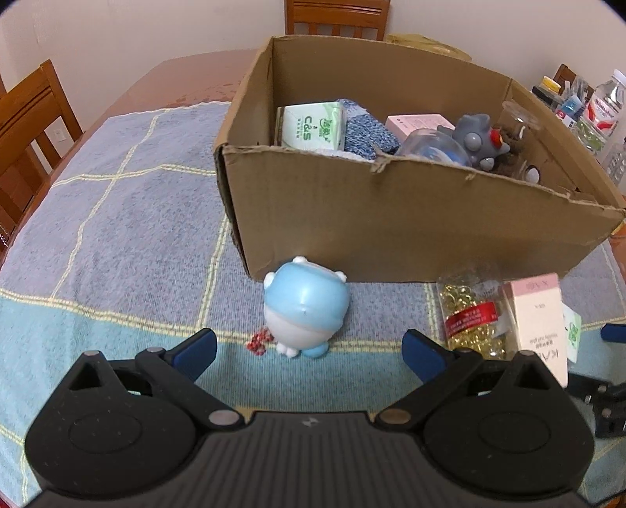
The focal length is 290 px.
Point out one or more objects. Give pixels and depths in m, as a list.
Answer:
- brown cardboard box (391,218): 0.132 m

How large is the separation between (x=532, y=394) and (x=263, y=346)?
0.474 feet

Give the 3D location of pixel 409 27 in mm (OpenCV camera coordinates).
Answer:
(389, -925, 816)

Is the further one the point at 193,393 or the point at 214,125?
the point at 214,125

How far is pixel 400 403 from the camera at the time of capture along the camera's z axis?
6.5 centimetres

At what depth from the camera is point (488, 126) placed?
0.653ft

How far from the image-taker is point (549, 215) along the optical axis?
0.399 feet

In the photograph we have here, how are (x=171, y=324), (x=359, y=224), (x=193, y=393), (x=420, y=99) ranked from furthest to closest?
1. (x=420, y=99)
2. (x=171, y=324)
3. (x=359, y=224)
4. (x=193, y=393)

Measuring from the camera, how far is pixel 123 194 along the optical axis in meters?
0.23

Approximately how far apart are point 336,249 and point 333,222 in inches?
0.93

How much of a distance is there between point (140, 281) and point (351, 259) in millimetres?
149

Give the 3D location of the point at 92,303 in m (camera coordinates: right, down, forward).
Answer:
(-0.163, 0.031, 0.173)

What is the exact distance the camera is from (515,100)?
0.783 feet

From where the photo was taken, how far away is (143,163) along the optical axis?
0.854 ft

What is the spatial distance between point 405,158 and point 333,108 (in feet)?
0.49

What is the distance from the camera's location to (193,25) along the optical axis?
0.80m

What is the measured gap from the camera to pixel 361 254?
16.1 centimetres

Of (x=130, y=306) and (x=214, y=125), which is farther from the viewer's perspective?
(x=214, y=125)
